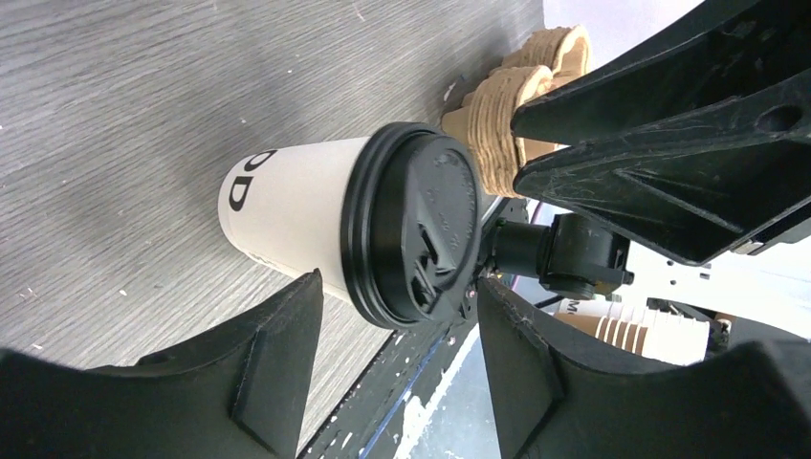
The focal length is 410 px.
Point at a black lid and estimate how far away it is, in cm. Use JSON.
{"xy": [412, 207], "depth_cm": 15.0}
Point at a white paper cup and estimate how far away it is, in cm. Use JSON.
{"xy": [341, 207], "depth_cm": 15.3}
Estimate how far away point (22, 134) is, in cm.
15.3
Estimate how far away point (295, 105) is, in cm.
25.2
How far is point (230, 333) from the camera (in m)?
0.09
